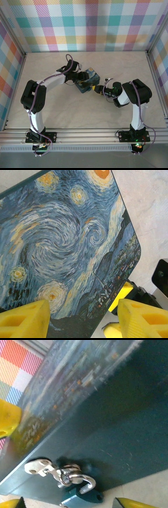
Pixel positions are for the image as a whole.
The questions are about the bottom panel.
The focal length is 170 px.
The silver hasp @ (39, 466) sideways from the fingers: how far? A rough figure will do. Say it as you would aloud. Left: two centimetres
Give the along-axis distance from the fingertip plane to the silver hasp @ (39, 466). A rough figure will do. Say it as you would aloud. Two centimetres
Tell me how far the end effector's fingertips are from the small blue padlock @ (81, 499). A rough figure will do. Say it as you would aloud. Four centimetres
